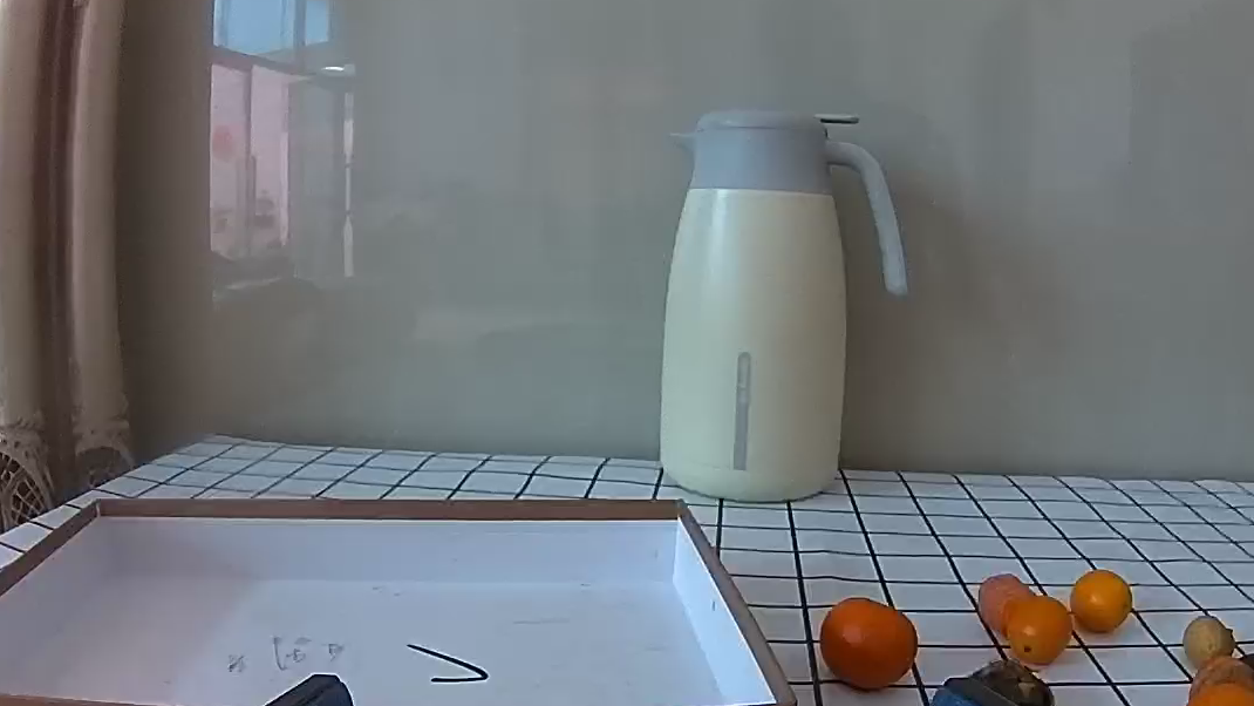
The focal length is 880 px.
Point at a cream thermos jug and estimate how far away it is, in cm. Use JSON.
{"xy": [758, 275], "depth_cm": 58.2}
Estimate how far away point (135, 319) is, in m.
0.76
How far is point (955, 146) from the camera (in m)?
0.66
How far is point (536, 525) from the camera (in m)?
0.46
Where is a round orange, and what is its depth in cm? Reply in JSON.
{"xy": [869, 645], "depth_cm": 35.5}
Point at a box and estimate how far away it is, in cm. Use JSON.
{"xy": [550, 666], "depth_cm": 38.0}
